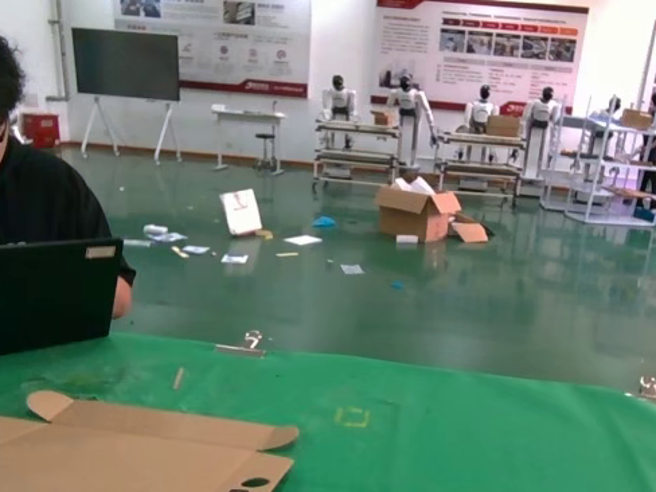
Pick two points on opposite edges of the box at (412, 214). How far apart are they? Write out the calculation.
Real size ≈ 57.6 cm
Edge pixels: (379, 211), (448, 218)
Size in pixels = sqrt((448 - 379)^2 + (218 - 211)^2) = 69 px
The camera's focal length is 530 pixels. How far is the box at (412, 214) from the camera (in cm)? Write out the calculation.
Depth = focal length * real size / size in pixels = 530 * 57.6 / 69 = 442.4 cm
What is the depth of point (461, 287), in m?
3.50
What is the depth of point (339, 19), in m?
5.89
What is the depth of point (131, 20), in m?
6.06
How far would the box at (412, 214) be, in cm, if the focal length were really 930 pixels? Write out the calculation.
Depth = focal length * real size / size in pixels = 930 * 57.6 / 69 = 776.3 cm
